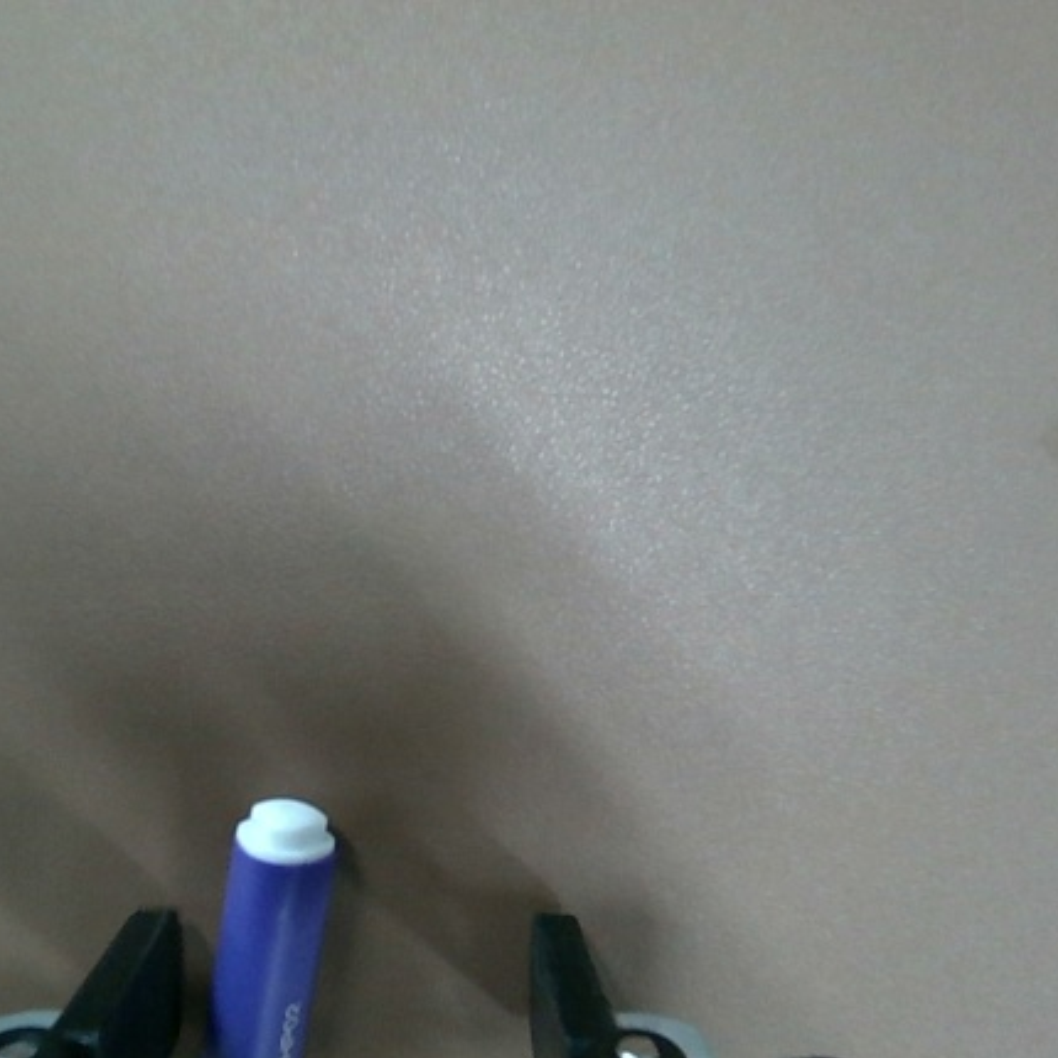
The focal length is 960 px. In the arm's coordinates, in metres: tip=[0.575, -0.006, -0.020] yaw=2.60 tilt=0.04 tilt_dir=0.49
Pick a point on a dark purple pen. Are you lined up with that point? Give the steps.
Dark purple pen: at (262, 1010)
Where the gripper would land: (351, 961)
Gap right in the picture ≈ -0.011 m
Gap up in the picture ≈ 0.005 m, after correcting for the viewing angle (in raw pixels, the point is below the landing spot)
Picture right, in the arm's axes = (cos(yaw), sin(yaw)) = (cos(2.60), sin(2.60)) = (-0.857, 0.516)
Picture up, in the arm's axes = (-sin(yaw), cos(yaw)) = (-0.516, -0.857)
Move = gap right × picture right + gap up × picture up = -0.011 × (-0.857, 0.516) + 0.005 × (-0.516, -0.857) = (0.007, -0.010) m
New position = tip + move = (0.575, -0.006) + (0.007, -0.010) = (0.582, -0.016) m
Distance to move = √(0.007² + (-0.010)²) = 0.012 m
Lined up (within 0.02 m)? 0.012 < 0.02, so yes
